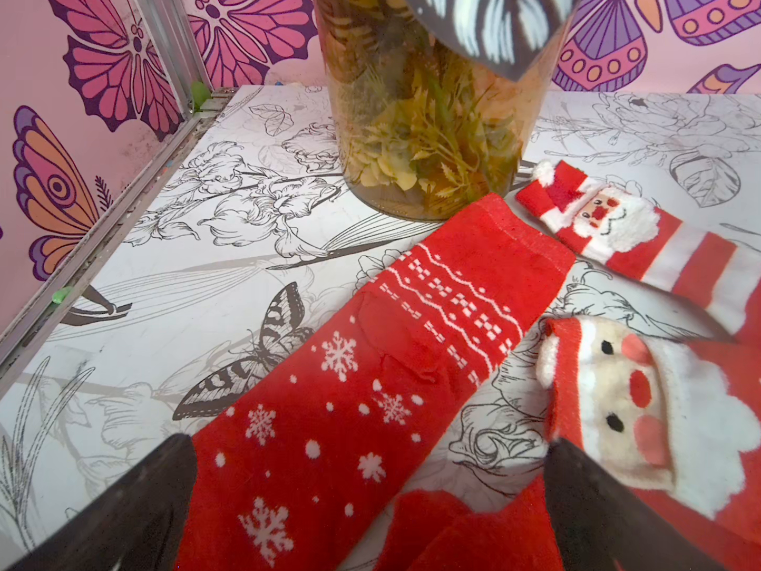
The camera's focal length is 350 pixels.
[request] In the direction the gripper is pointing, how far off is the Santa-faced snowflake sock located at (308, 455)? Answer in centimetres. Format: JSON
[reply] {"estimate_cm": 4.1}
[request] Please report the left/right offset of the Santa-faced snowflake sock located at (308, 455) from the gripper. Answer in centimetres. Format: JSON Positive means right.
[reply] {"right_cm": -2.7}
